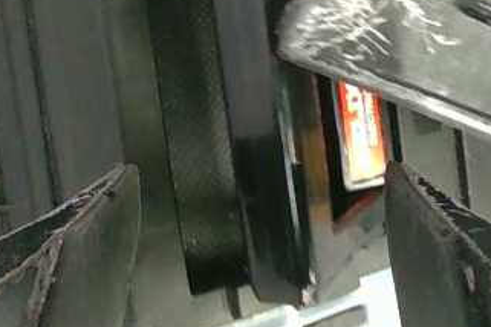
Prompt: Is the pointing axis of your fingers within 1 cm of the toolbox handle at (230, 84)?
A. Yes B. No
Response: B.

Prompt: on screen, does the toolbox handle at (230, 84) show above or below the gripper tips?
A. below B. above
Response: B.

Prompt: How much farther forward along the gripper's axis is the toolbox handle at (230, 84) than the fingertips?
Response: 1.2 cm

